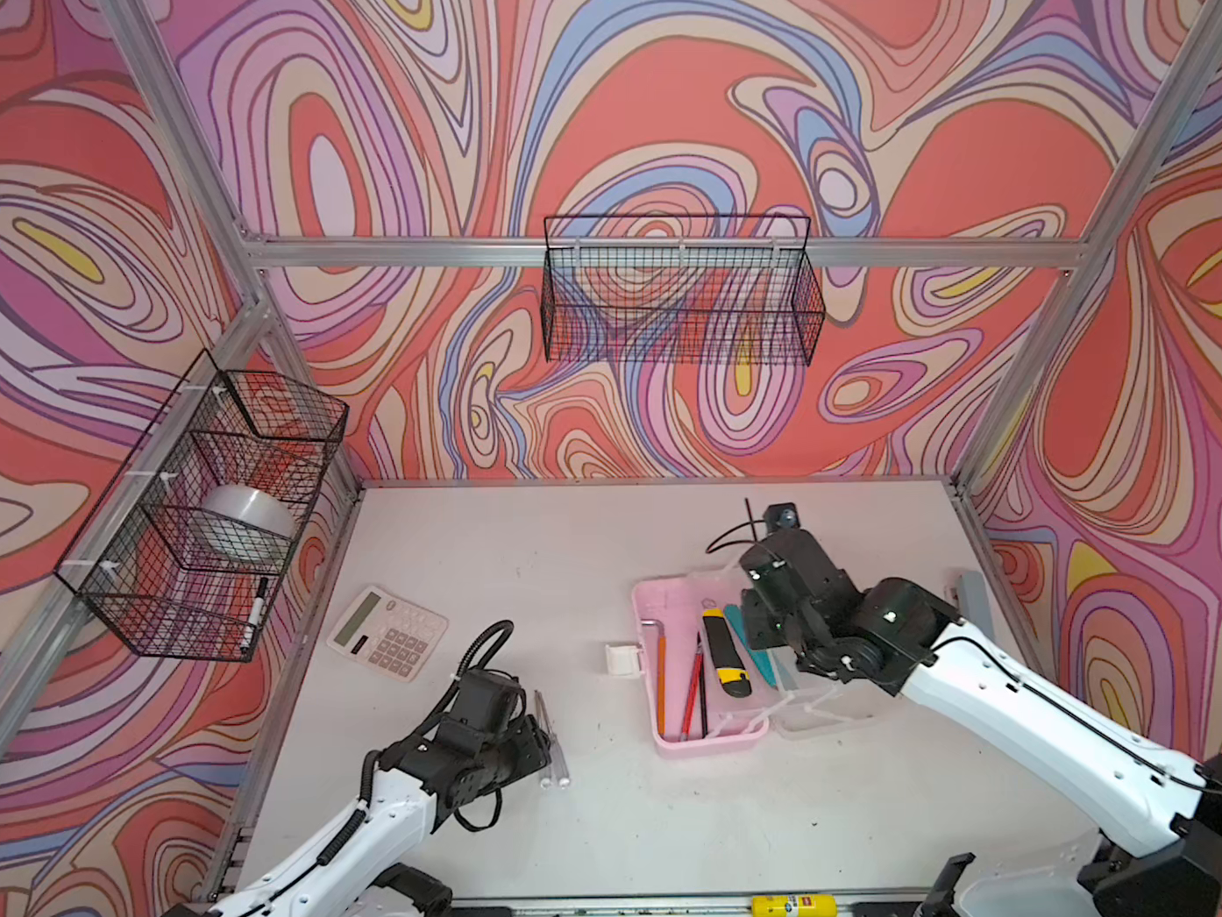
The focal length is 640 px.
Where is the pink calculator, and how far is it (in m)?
(383, 629), 0.999 m
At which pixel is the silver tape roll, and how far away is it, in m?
(242, 510), 0.750 m
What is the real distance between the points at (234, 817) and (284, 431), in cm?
57.2
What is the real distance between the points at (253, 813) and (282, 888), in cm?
48.9
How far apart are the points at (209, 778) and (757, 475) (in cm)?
101.5
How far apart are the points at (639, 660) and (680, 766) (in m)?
0.15
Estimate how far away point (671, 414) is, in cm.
117.5
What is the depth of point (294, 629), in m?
1.08
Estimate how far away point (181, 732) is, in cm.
80.5
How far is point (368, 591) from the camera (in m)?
1.02
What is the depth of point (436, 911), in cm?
66.0
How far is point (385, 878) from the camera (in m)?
0.66
